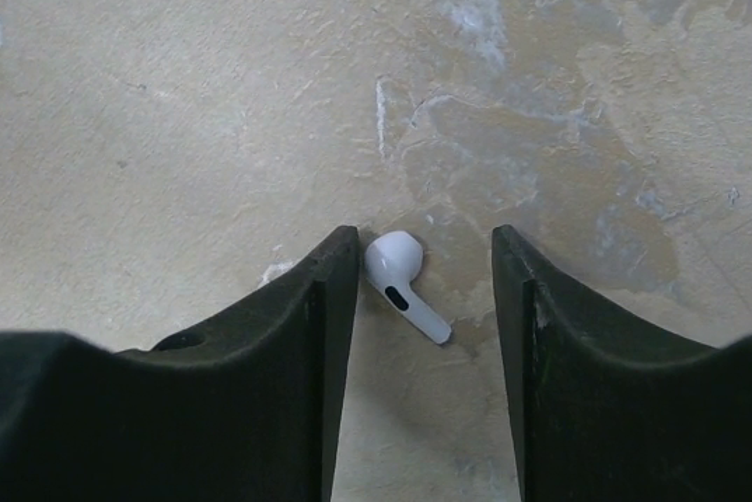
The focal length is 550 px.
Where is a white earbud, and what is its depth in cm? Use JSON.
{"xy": [394, 258], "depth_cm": 14.5}
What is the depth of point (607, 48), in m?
0.15
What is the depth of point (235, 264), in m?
0.15
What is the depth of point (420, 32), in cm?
15.5
